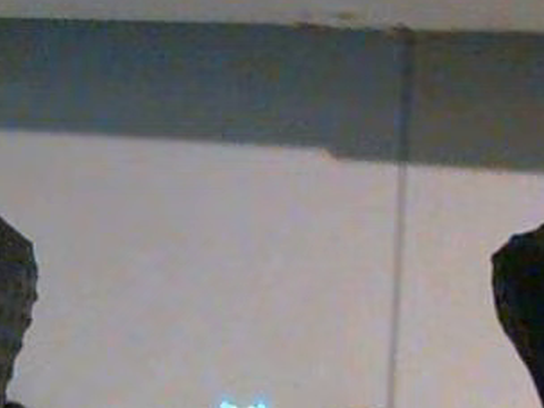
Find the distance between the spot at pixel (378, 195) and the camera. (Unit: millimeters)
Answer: 683mm
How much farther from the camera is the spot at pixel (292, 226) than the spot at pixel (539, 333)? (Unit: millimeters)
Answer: 589mm
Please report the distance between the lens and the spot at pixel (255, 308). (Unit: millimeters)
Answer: 676mm
